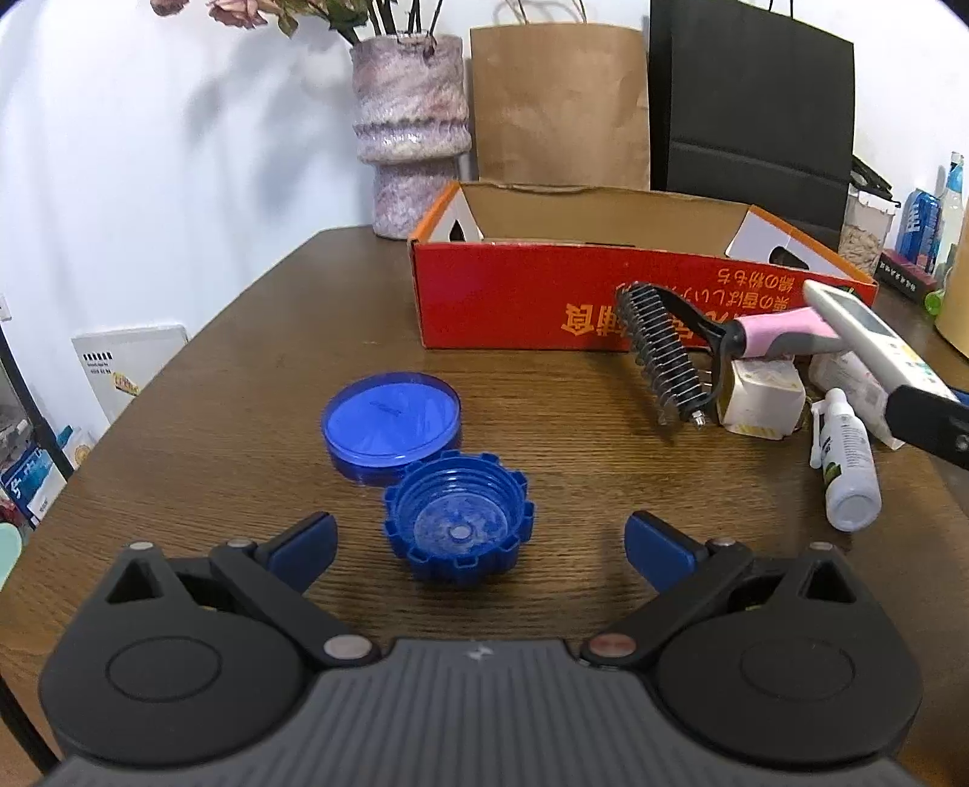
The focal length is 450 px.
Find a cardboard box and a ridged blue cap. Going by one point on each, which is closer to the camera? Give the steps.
Cardboard box: at (513, 266), depth ≈ 24.3 cm
Ridged blue cap: at (459, 512), depth ≈ 16.7 cm
Depths: 16.7 < 24.3
Closer to the camera: ridged blue cap
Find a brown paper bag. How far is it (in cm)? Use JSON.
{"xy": [560, 91], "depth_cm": 41.2}
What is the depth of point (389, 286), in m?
0.374
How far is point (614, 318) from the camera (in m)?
0.260
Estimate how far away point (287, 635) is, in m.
0.061
